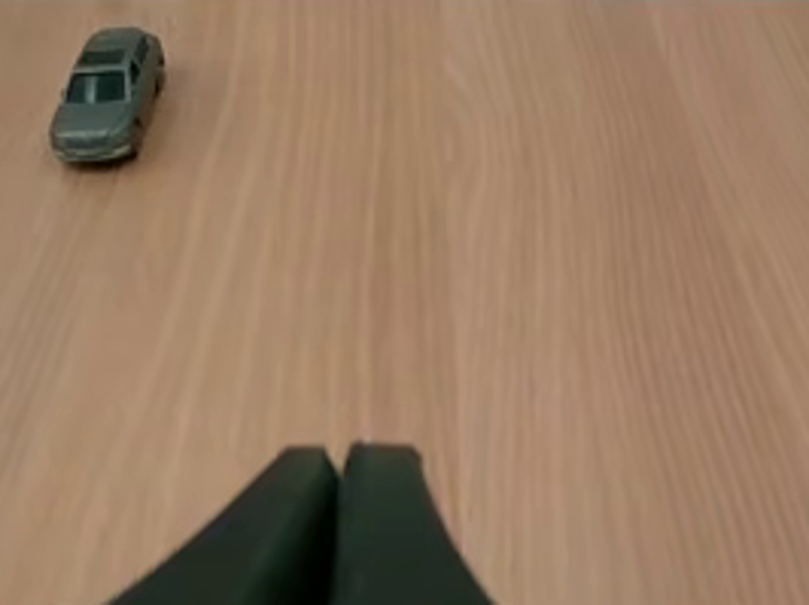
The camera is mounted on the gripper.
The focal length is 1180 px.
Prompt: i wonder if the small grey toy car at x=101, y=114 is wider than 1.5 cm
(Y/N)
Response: Y.

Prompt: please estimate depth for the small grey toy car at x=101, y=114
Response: Approx. 37.2 cm.

